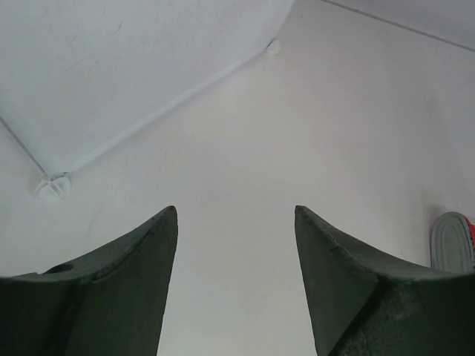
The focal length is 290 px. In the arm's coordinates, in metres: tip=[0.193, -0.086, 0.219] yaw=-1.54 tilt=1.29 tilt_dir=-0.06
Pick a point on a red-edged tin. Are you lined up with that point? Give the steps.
Red-edged tin: at (453, 241)
Spot straight below the gripper: (184, 262)
Error right in the picture ≈ 0.383 m
Error up in the picture ≈ 0.035 m
Picture right, in the arm's axes = (cos(yaw), sin(yaw)) = (cos(-1.54), sin(-1.54)) = (0.031, -1.000)
Picture up, in the arm's axes = (-sin(yaw), cos(yaw)) = (1.000, 0.031)
Move = error right × picture right + error up × picture up = 0.383 × (0.031, -1.000) + 0.035 × (1.000, 0.031) = (0.047, -0.382) m
New position = tip + move = (0.193, -0.086) + (0.047, -0.382) = (0.240, -0.468) m
Length of the move = √(0.047² + (-0.382)²) = 0.385 m
Lined up (within 0.02 m)? 0.385 ≥ 0.02, so no
